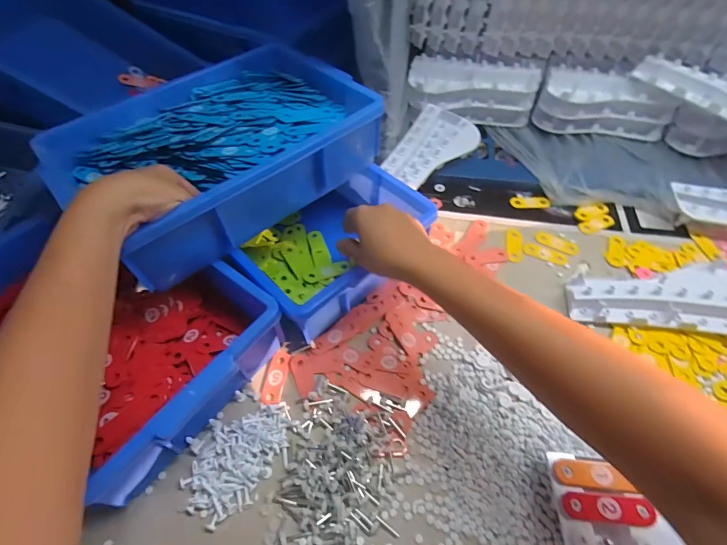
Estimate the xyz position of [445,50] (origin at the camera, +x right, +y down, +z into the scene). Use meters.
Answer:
(0.155, -0.418, 0.709)

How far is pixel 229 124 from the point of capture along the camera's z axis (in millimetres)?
485

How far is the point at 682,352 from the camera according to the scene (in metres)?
0.472

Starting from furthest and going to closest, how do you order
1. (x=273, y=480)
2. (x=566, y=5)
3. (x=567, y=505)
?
(x=566, y=5)
(x=273, y=480)
(x=567, y=505)

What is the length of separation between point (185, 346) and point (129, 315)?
8.0cm

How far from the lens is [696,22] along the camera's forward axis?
2.059 feet

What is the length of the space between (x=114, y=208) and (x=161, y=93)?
1.067 ft

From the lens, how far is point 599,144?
2.303 ft

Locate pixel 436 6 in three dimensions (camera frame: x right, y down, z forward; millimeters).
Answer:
(127, -465, 658)

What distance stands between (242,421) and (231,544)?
112 millimetres

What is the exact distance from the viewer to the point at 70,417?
22.3 centimetres

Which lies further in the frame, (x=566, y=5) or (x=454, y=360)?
(x=566, y=5)

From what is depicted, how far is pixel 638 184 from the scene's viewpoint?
1.986 feet

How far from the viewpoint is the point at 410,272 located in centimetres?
34.4

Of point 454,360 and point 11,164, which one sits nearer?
point 454,360

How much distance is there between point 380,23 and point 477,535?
0.584 m

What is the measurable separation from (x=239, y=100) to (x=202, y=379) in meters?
0.379

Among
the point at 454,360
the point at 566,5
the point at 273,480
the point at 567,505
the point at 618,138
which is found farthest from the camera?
the point at 618,138

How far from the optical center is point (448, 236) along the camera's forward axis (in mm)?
601

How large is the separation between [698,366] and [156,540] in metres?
0.640

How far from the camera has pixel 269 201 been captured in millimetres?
451

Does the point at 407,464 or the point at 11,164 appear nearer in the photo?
the point at 407,464

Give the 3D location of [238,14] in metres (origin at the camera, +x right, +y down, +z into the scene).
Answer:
(-0.211, -0.434, 0.634)
